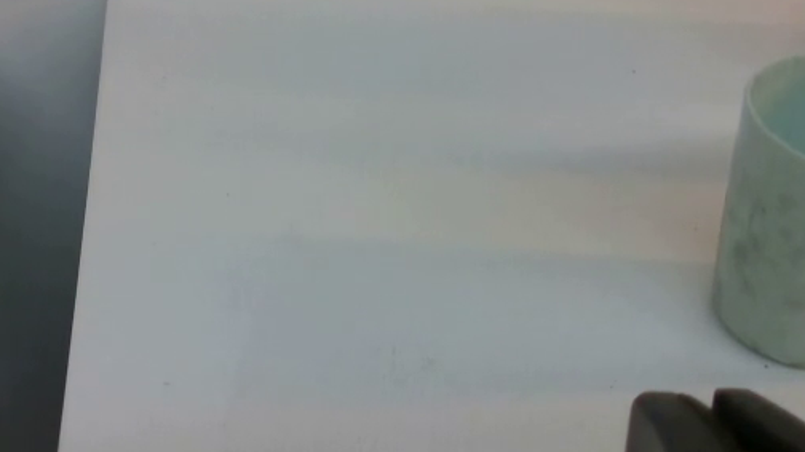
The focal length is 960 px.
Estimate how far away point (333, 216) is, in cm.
42.0
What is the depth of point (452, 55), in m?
0.534
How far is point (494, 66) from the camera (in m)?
0.524
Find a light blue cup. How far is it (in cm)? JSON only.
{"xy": [778, 262], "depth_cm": 30.9}
